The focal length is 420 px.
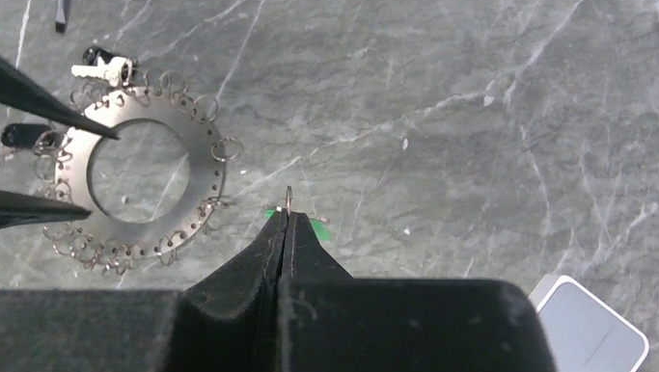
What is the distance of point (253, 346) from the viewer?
5.1 cm

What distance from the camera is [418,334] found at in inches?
1.26

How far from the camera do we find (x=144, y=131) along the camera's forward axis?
33.7 cm

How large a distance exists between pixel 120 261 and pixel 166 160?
0.285ft

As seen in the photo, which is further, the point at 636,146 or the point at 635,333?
the point at 636,146

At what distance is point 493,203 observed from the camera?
324 millimetres

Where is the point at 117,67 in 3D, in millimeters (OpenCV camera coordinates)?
(-181, -100, 341)

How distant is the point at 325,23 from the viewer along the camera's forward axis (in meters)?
0.347

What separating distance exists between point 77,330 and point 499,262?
0.324m

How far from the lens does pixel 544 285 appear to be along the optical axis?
1.003ft

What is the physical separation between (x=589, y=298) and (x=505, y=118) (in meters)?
0.140

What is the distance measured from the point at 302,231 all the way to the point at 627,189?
30.8cm

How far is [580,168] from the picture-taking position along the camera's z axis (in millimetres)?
327

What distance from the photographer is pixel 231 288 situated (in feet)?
0.257

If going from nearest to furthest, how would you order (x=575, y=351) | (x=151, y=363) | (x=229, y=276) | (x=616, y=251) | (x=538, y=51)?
(x=151, y=363) → (x=229, y=276) → (x=575, y=351) → (x=616, y=251) → (x=538, y=51)

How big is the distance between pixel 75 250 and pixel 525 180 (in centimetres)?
35.5

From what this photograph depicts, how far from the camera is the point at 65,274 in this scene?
12.64 inches

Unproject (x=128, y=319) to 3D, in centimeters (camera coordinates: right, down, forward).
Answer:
(-1.5, 1.0, 3.2)

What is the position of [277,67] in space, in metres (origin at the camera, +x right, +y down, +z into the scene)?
(-0.044, -0.098, 0.342)

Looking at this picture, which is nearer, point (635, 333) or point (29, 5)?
point (635, 333)

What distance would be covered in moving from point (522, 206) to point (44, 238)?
1.233 ft

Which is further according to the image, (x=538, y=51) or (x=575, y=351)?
(x=538, y=51)

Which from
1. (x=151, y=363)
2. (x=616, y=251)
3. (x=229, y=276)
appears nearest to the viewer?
(x=151, y=363)
